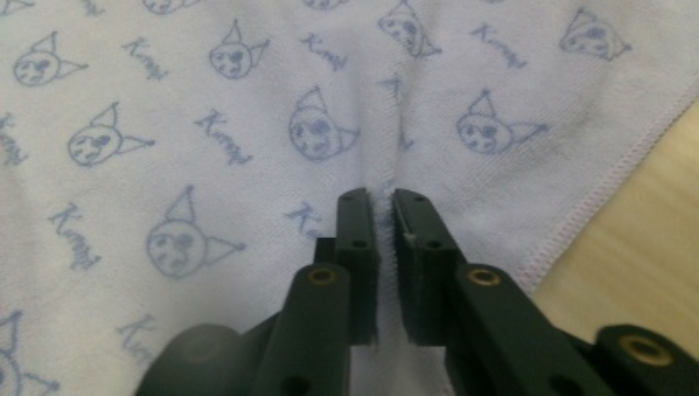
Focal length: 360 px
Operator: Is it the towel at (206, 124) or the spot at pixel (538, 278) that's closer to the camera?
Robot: The spot at pixel (538, 278)
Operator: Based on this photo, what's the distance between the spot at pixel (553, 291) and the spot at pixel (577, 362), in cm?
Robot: 6.7 cm
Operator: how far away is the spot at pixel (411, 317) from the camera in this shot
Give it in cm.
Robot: 8.2 cm
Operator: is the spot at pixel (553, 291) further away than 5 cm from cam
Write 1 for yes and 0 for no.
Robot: 1
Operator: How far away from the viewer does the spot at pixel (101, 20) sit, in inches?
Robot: 8.0 in
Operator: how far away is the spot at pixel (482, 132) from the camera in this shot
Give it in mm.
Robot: 146 mm
